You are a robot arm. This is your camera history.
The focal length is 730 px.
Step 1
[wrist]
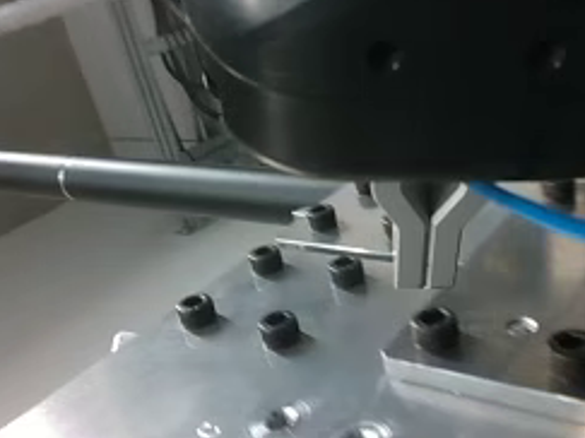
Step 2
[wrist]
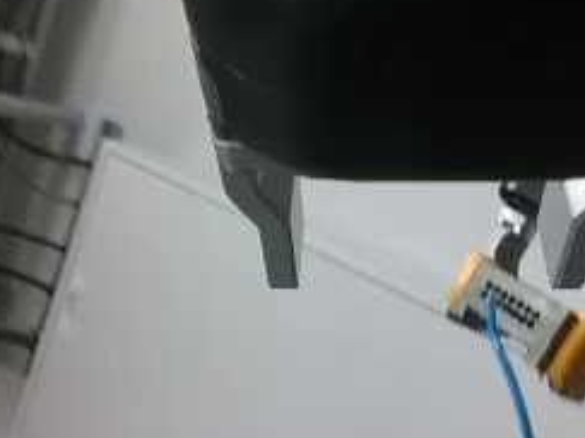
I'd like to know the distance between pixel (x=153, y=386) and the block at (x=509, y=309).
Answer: 1337 millimetres.
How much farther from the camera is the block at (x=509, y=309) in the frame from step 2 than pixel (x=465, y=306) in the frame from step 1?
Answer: 104 millimetres.
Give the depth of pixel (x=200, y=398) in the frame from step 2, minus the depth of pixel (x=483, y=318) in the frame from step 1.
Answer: 1300 millimetres.
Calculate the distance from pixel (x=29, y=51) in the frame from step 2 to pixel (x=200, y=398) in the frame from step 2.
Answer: 945 millimetres.
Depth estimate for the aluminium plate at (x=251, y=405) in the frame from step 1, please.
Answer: 160 millimetres.
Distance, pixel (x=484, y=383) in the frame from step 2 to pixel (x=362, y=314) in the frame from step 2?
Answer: 248 millimetres.
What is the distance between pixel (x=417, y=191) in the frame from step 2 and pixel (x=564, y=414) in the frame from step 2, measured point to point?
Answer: 545 millimetres.
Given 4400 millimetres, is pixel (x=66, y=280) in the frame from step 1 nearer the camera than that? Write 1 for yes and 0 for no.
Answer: 1
